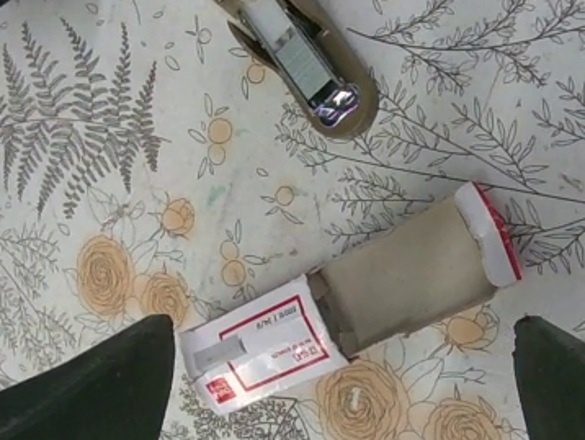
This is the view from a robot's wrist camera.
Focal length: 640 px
farther from lens, point (357, 435) or point (118, 367) - point (357, 435)
farther from lens, point (255, 76) or point (115, 439) - point (255, 76)
farther from lens, point (291, 391) or point (72, 59) - point (72, 59)
viewer distance to point (13, 156) - 35.5 centimetres
3D distance between point (13, 156) and point (357, 435) - 23.7 centimetres
point (118, 367) → point (72, 59) length - 24.9 centimetres
point (115, 439)–point (255, 76) distance - 18.4 centimetres
